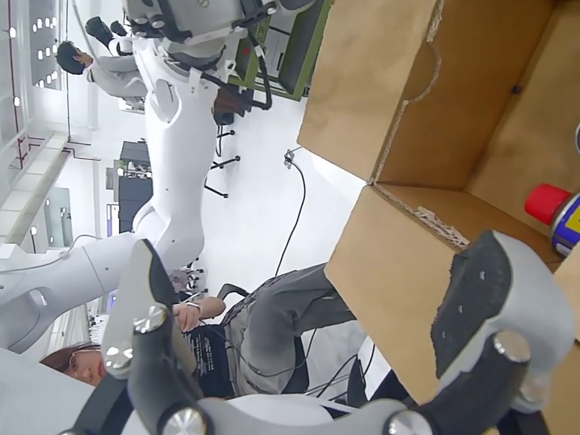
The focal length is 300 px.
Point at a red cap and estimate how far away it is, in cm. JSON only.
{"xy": [544, 201], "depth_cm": 26.5}
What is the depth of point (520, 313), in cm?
7.1
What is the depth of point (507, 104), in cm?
33.3
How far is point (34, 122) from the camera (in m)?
5.058
